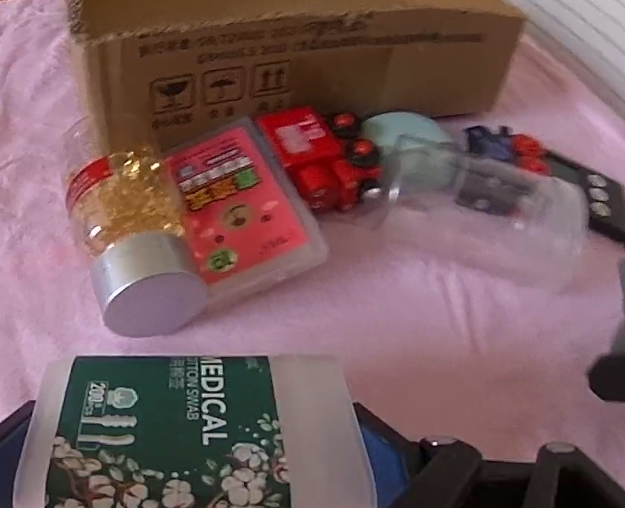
Is the point at 351,339 more distant from the camera than 400 millimetres? (yes/no)
Answer:
No.
Find the depth of the point at 122,309. In millimeters, please. Spell it out.
Answer:
One hundred eighty-six millimetres.
Guess how far the point at 45,312 is from the lens. In millimeters, please. Spell it out.
Answer:
Two hundred six millimetres.
Could you figure out which of the point at 490,266 and the point at 445,378 is farther away?
Answer:
The point at 490,266.
need distance the point at 445,378 to the point at 45,312
In millimeters, please. Spell it out.
Answer:
One hundred sixty-seven millimetres.
Can you estimate how far the point at 351,339 is from the point at 475,361 in millimeters? Spell it out.
Answer:
Fifty-six millimetres.
Please tell me the depth of the point at 323,27 as seen from the camera. In millimeters, please. Spell it out.
Answer:
Two hundred forty-five millimetres.
